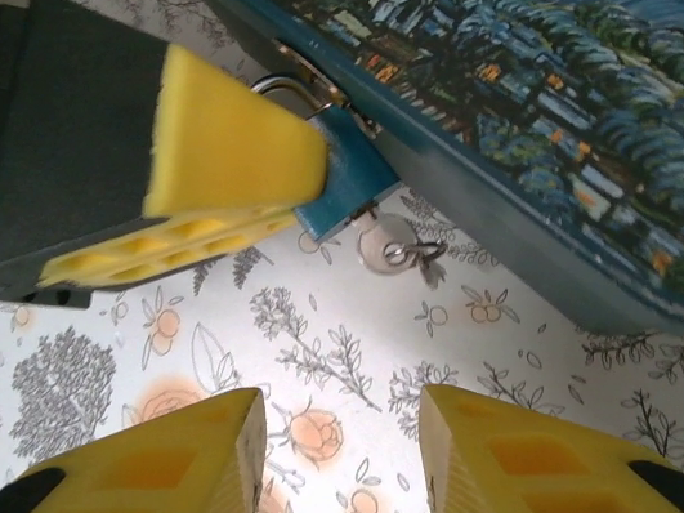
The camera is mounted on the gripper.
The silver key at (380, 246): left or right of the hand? Pretty sure it's right.
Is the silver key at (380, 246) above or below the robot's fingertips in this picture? The silver key at (380, 246) appears above the robot's fingertips in the picture.
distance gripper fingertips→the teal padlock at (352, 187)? The gap is 46 mm.
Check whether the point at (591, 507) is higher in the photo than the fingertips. No.
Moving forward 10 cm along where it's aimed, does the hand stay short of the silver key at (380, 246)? No
